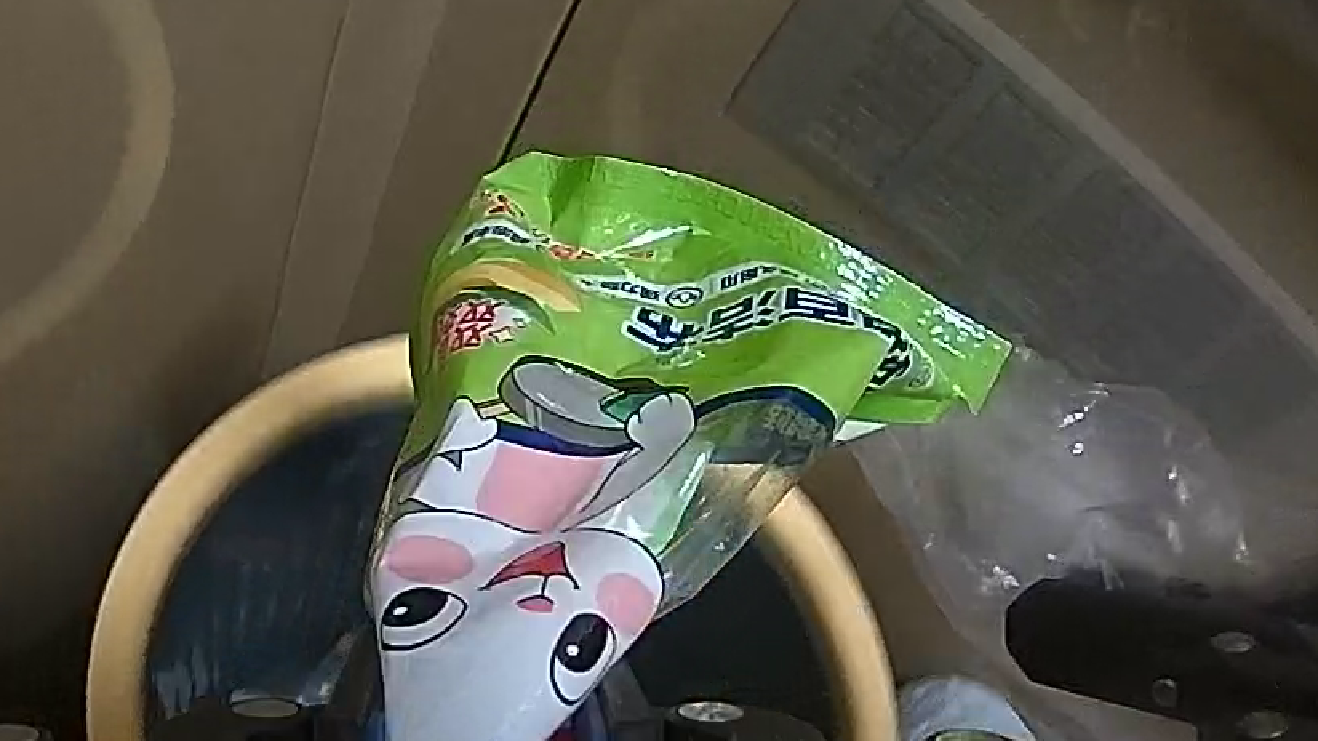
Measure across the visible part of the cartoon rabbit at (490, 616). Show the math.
Actual span ~ 2.9 cm
Edge pixels: (370, 585), (622, 650)
Span in pixels = sqrt((622 - 370)**2 + (650 - 585)**2) = 260 px
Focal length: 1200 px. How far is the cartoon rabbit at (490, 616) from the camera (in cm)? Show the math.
Distance from the camera = focal length * actual span / span in pixels = 1200 * 2.9 / 260 = 13.4 cm
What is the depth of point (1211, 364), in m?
0.330
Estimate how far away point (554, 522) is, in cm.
14.1
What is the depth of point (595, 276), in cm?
18.4
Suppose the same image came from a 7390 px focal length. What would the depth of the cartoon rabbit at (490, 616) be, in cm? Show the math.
Distance from the camera = focal length * actual span / span in pixels = 7390 * 2.9 / 260 = 82.4 cm
